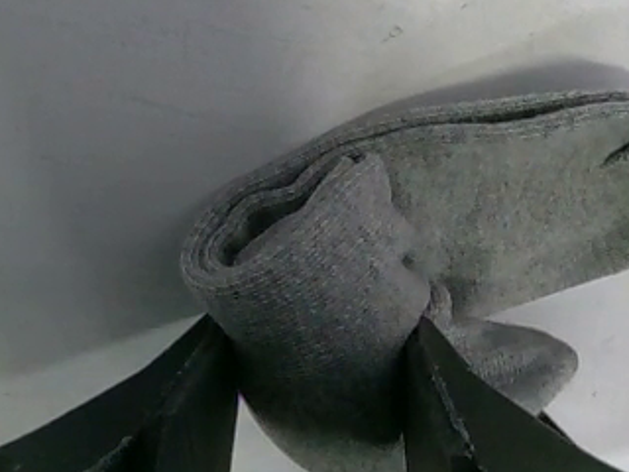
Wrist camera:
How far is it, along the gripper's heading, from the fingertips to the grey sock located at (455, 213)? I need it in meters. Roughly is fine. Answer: 0.03
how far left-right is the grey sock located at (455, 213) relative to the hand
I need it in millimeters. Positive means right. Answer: 28
